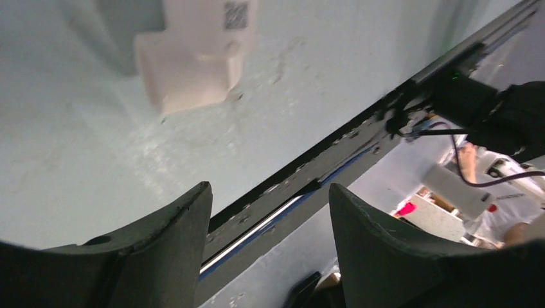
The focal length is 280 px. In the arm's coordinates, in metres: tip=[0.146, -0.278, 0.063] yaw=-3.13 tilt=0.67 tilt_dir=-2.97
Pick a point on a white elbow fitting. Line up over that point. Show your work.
White elbow fitting: pixel (189, 56)
Where the gripper would land: (216, 132)
Error right in the picture ≈ -0.007 m
Error up in the picture ≈ 0.055 m
Picture right, in the arm's axes = (cos(yaw), sin(yaw)) = (cos(-3.13), sin(-3.13)) = (-1.000, -0.012)
Picture up, in the arm's axes = (-sin(yaw), cos(yaw)) = (0.012, -1.000)
Move = error right × picture right + error up × picture up = -0.007 × (-1.000, -0.012) + 0.055 × (0.012, -1.000) = (0.008, -0.055) m
New position = tip + move = (0.146, -0.278) + (0.008, -0.055) = (0.154, -0.333) m
Distance to move = √(0.008² + (-0.055)²) = 0.056 m
Already lined up (within 0.02 m)? 0.056 ≥ 0.02, so no
